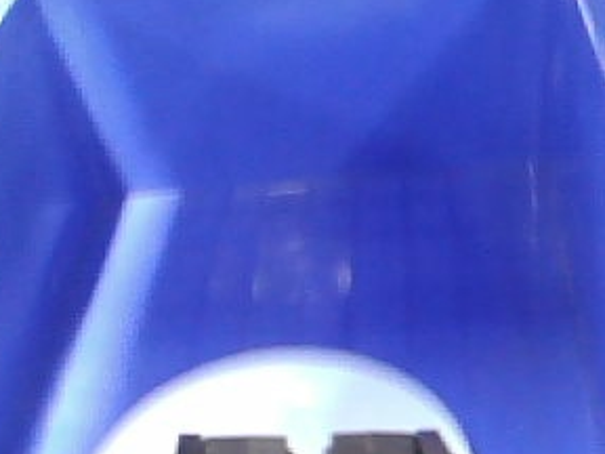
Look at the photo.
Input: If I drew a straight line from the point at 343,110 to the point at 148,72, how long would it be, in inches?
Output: Approx. 5.2 inches.
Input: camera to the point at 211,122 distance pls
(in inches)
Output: Approx. 27.6 inches.
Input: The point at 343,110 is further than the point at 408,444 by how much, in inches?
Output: Approx. 22.7 inches.
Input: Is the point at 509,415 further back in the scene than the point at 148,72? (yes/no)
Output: No.
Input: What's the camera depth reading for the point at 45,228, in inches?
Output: Approx. 24.9 inches.
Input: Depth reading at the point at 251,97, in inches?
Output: Approx. 27.0 inches.
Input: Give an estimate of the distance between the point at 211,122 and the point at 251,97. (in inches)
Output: Approx. 1.4 inches.
